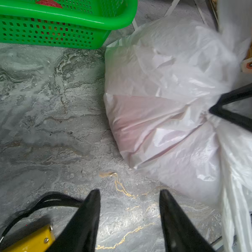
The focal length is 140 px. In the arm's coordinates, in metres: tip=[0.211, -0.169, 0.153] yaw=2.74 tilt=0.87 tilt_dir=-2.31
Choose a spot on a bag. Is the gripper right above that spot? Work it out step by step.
Bag: pixel (162, 104)
Going straight down, the gripper lands at: (95, 183)
Offset right in the picture ≈ 0.050 m
Offset up in the picture ≈ 0.084 m
Picture right, in the arm's axes = (cos(yaw), sin(yaw)) = (cos(2.74), sin(2.74)) = (-0.920, 0.391)
Picture up, in the arm's axes = (-sin(yaw), cos(yaw)) = (-0.391, -0.920)
Move = offset right × picture right + offset up × picture up = 0.050 × (-0.920, 0.391) + 0.084 × (-0.391, -0.920) = (-0.079, -0.058) m
Target = tip + move = (0.211, -0.169) + (-0.079, -0.058) = (0.132, -0.227) m
Length of the move = √((-0.079)² + (-0.058)²) = 0.098 m
Lined up (within 0.02 m)? 0.098 ≥ 0.02, so no
